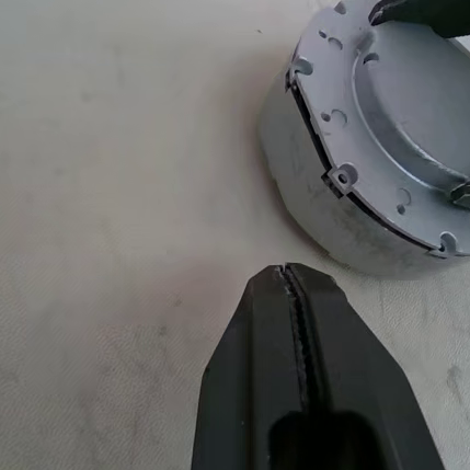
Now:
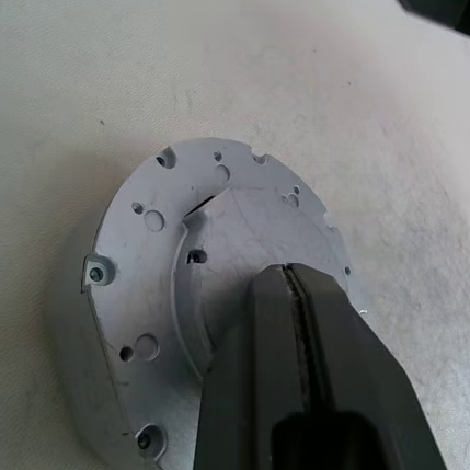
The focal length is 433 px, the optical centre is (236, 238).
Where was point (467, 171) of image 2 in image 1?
out of view
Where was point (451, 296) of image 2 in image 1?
out of view
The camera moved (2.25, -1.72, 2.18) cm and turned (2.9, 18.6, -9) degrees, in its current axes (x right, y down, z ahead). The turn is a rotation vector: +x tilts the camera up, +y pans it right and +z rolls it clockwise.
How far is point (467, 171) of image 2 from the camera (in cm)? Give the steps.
Same point in image 1: out of view, so can't triangulate
Depth by eye ≈ 38.1 cm
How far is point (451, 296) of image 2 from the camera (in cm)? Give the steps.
Same point in image 1: out of view, so can't triangulate
Depth by eye ≈ 28.5 cm
